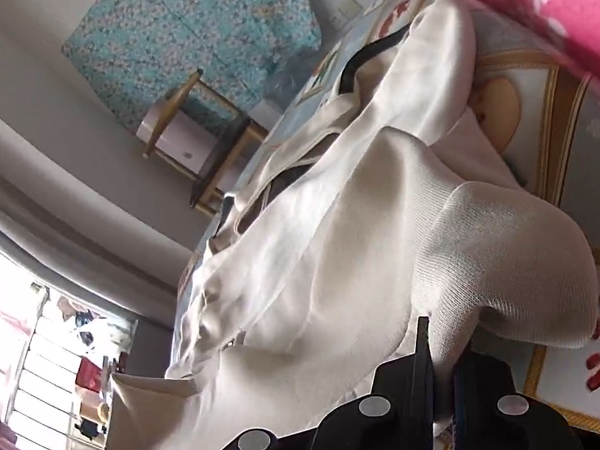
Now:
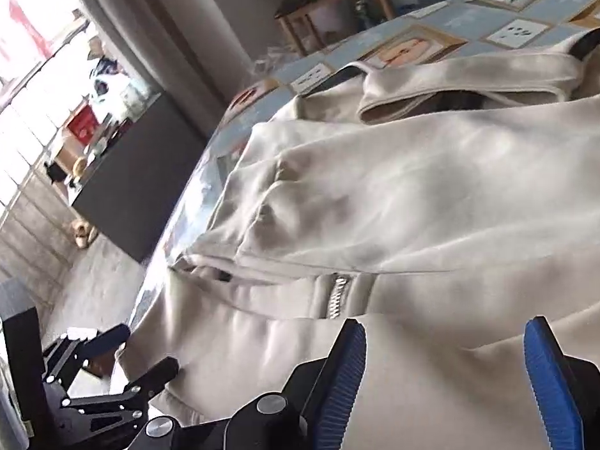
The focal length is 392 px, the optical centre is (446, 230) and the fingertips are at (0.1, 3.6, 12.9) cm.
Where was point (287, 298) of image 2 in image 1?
[210, 371]
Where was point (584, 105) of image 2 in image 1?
[355, 124]
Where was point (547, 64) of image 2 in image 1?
[328, 113]
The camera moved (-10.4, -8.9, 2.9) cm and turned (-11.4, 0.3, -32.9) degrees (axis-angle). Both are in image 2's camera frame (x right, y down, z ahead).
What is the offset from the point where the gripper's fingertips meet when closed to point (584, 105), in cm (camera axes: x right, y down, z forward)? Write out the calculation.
In image 1: (355, 124)
Lens distortion: too large to triangulate
Depth by eye: about 27.2 cm
Right of the camera: about 10.4 cm
Down from the camera: about -9.4 cm
From the fingertips = (right, down, depth) - fingertips = (10.4, -9.4, 27.2) - (0.1, 3.6, 12.9) = (10.3, -13.0, 14.3) cm
Between the fingers? no
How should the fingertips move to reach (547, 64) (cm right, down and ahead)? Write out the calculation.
In image 1: (328, 113)
Lens distortion: too large to triangulate
Depth by eye: about 30.0 cm
Right of the camera: about 8.5 cm
Down from the camera: about -13.8 cm
From the fingertips = (right, down, depth) - fingertips = (8.5, -13.8, 30.0) - (0.1, 3.6, 12.9) = (8.4, -17.4, 17.1) cm
Between the fingers? no
